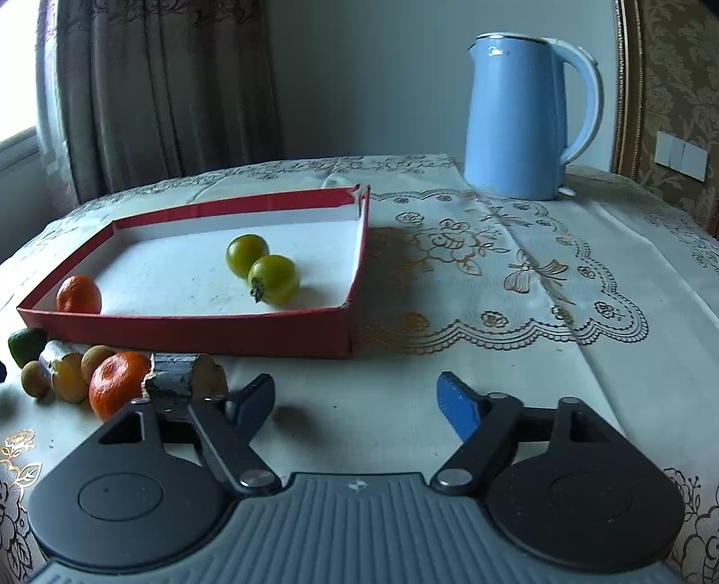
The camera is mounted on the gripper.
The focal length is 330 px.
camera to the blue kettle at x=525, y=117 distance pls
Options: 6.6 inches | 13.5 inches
13.5 inches
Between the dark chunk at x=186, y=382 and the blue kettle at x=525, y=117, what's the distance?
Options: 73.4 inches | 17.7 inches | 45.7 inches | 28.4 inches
17.7 inches
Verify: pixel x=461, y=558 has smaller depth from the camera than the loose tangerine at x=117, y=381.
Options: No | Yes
Yes
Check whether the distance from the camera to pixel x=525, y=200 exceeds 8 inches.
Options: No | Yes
Yes
